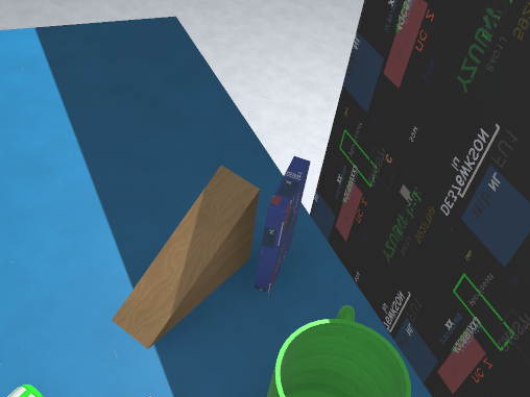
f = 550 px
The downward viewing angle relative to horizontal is 44°.
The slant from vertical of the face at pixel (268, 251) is 0°.
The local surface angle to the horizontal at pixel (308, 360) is 90°.
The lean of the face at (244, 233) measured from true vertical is 0°.
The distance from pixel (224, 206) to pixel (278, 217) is 0.06 m.
